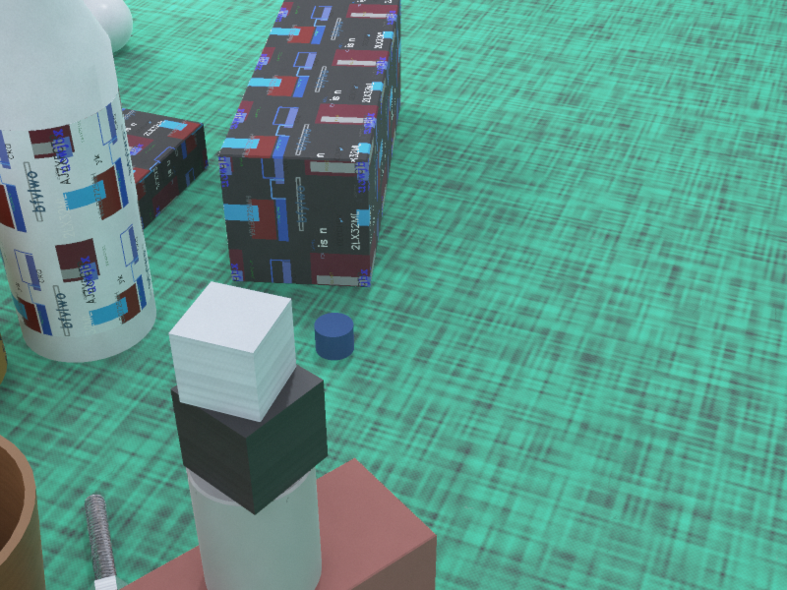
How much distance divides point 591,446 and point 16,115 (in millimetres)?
266

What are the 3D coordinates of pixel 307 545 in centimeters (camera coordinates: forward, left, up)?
(32.4, 2.6, -7.5)

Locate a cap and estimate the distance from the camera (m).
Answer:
[333, 336], 0.487 m

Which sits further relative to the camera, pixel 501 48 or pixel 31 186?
pixel 501 48

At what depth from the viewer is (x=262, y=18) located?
2.662 ft

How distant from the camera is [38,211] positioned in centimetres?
44.6

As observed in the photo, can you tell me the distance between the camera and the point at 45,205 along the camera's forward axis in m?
0.444

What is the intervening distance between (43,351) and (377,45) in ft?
0.802

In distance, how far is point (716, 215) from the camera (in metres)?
0.591

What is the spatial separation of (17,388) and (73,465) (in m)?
0.059

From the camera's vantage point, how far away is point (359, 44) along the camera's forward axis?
1.960 ft

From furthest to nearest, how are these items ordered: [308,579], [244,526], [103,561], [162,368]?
[162,368] → [103,561] → [308,579] → [244,526]

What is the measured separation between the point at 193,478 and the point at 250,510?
0.071 ft

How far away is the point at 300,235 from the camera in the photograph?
1.718 feet

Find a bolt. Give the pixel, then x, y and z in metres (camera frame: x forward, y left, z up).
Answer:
[101,545], at (0.398, 0.107, -0.092)

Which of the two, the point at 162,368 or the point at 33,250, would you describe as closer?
the point at 33,250

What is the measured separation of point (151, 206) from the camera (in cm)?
58.4

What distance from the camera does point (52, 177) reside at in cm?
43.7

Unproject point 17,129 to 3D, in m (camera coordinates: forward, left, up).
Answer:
(0.423, 0.147, 0.065)
